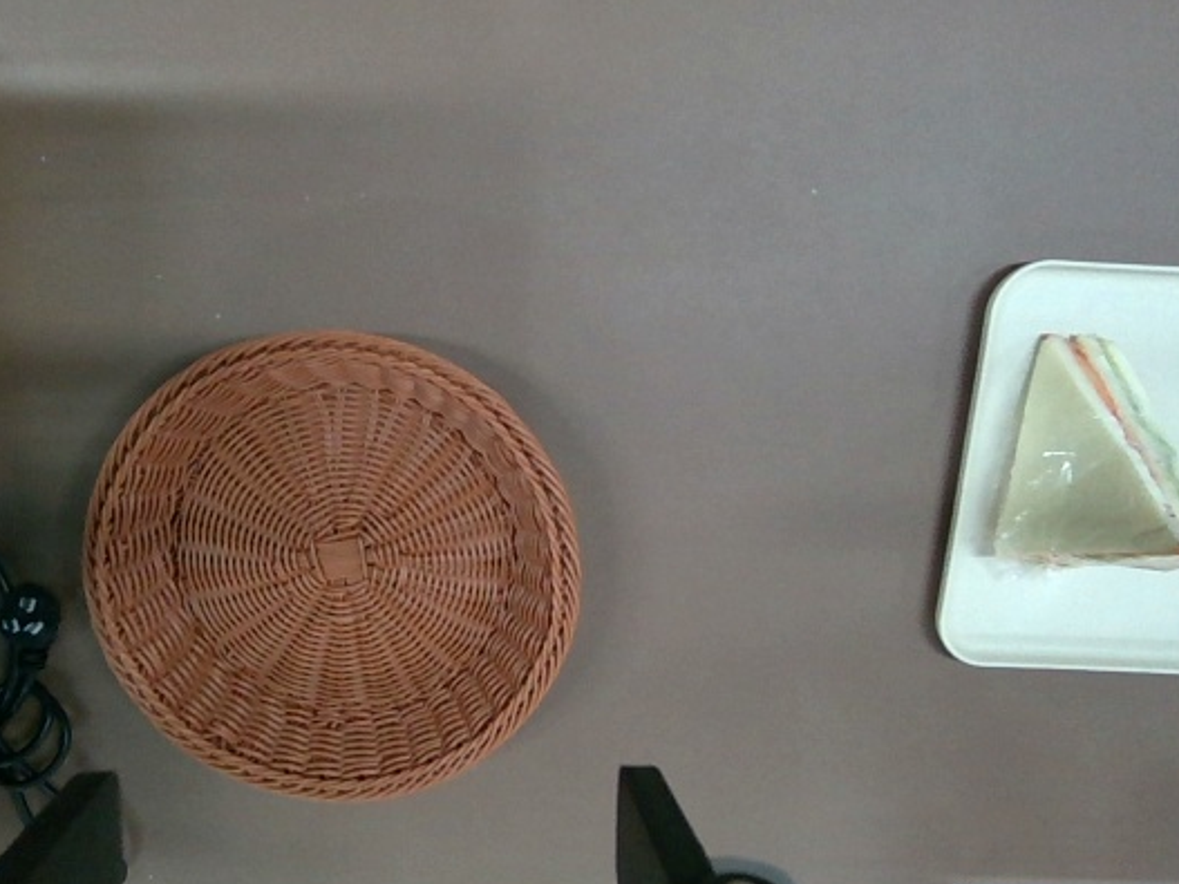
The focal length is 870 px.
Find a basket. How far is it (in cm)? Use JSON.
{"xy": [334, 558], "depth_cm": 55.5}
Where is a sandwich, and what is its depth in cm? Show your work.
Pixel: (1095, 459)
Edge pixels: (1098, 339), (1098, 560)
Size in pixels = 560 - 339 = 221 px
Actual size ≈ 13.8 cm
Depth = focal length · actual size / size in pixels = 870 · 13.8 / 221 = 54.3 cm
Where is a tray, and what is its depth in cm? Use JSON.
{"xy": [1070, 614], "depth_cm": 57.7}
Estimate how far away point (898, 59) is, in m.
0.513
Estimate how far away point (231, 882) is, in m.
0.615
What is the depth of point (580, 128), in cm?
51.9
